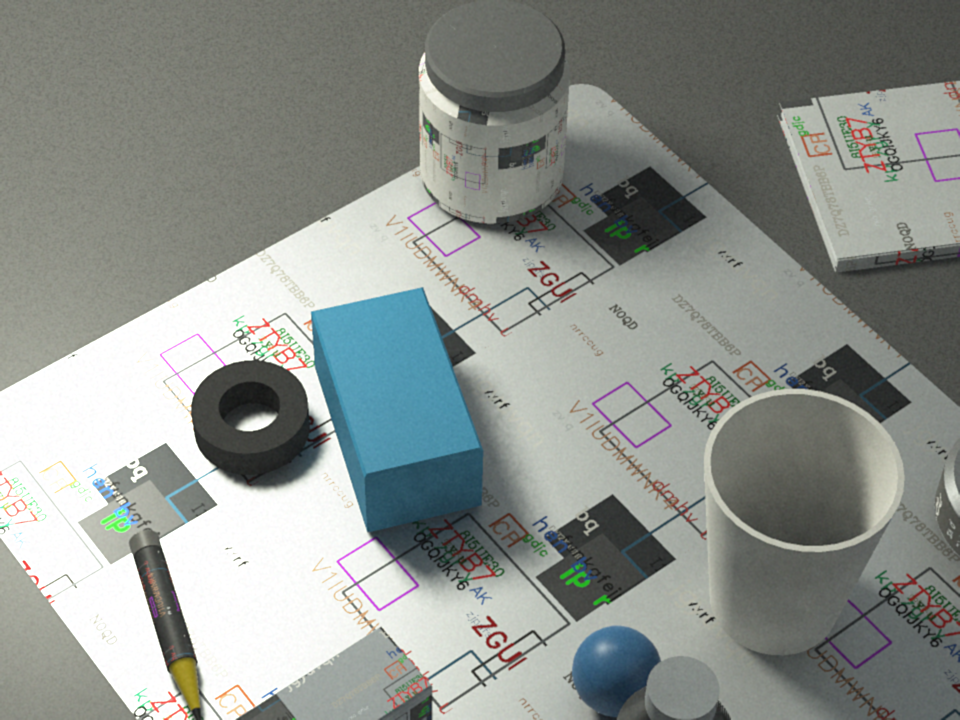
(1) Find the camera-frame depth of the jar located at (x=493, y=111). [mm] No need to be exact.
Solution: 1151 millimeters
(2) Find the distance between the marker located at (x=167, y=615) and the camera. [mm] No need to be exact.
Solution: 1042 millimeters
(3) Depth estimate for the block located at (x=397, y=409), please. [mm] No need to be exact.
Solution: 1078 millimeters
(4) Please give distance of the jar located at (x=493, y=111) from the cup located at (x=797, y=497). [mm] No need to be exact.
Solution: 266 millimeters
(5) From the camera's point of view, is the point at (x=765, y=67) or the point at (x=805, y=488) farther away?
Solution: the point at (x=765, y=67)
